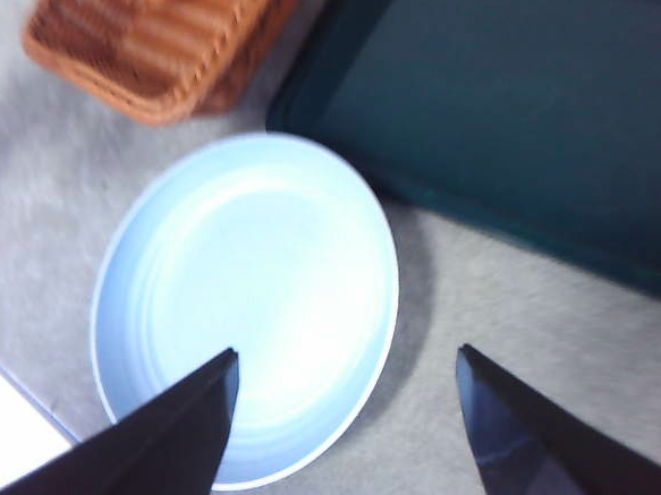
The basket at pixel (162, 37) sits 0.393 m from the camera.
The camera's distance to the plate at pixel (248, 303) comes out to 0.312 m.
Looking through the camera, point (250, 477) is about 0.255 m away.
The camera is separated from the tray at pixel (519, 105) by 0.275 m.
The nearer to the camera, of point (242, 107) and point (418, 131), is point (418, 131).
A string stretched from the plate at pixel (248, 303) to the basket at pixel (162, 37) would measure 0.224 m.
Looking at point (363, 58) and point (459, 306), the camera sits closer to point (459, 306).
